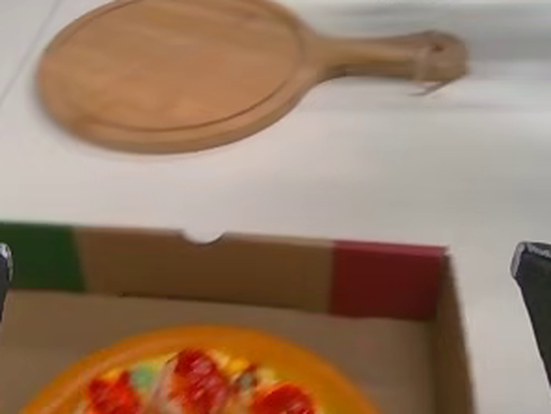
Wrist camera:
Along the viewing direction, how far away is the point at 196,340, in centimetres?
31.8 centimetres
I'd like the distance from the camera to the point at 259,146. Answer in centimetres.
44.6 centimetres
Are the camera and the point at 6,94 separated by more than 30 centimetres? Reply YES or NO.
YES
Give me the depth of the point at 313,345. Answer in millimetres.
338 millimetres
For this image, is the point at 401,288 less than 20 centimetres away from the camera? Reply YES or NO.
NO
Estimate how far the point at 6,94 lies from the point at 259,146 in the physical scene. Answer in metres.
0.188 metres
